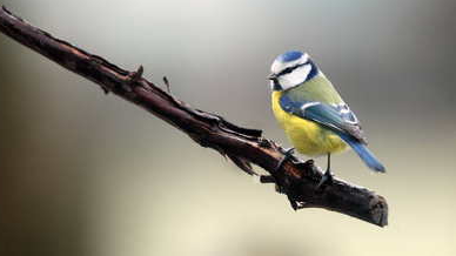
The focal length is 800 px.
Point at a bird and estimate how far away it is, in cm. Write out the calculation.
Position in the image: (314, 113)
Edge pixels: (275, 60), (381, 172)
Size in the image = sqrt((381 - 275)^2 + (172 - 60)^2) = 154 px
Real size: about 10.8 cm
Distance from the camera = focal length * real size / size in the image = 800 * 10.8 / 154 = 56.1 cm
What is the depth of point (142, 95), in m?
0.505
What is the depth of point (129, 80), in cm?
50.4
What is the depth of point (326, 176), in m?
0.503
